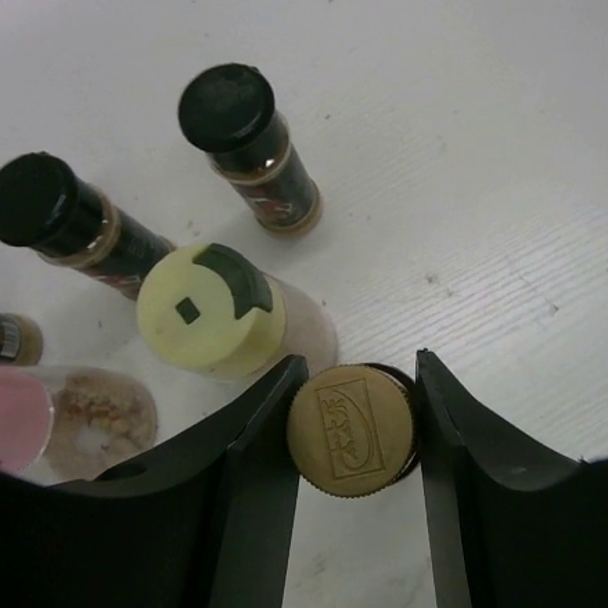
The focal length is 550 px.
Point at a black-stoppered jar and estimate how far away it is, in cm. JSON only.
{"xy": [230, 121], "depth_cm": 21.7}
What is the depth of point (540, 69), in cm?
32.5
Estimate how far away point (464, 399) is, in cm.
10.6
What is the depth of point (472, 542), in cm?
6.4
